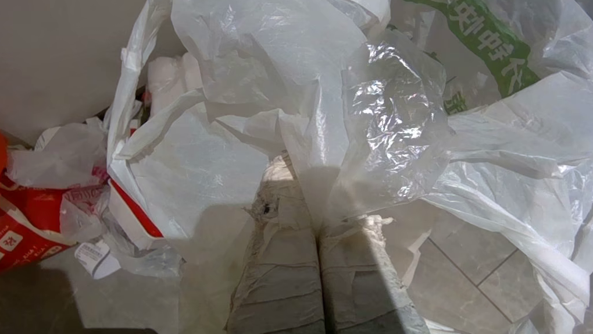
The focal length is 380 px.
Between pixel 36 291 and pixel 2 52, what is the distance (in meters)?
0.459

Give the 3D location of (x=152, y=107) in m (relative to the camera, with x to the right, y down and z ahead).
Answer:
(-0.304, -0.124, 0.775)

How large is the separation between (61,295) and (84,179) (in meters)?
0.240

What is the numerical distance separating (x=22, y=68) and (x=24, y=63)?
0.041 feet

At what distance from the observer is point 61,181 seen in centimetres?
64.8

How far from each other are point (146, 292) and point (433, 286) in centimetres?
55.4

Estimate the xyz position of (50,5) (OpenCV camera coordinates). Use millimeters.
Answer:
(-429, -281, 635)

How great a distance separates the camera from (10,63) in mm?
652

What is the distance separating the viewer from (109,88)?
0.829m

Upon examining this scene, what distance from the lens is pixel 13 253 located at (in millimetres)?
647

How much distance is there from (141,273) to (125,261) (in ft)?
0.124

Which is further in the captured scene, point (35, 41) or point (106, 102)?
point (106, 102)

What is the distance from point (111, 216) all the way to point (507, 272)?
2.575ft

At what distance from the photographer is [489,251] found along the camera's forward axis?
29.26 inches

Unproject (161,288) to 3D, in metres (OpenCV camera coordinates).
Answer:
(-0.267, 0.240, 0.711)

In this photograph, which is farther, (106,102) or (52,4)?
(106,102)

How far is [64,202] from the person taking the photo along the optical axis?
0.685 meters

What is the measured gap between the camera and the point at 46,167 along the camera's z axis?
2.019 ft

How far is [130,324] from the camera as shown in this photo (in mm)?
679

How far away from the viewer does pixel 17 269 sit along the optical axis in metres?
0.729
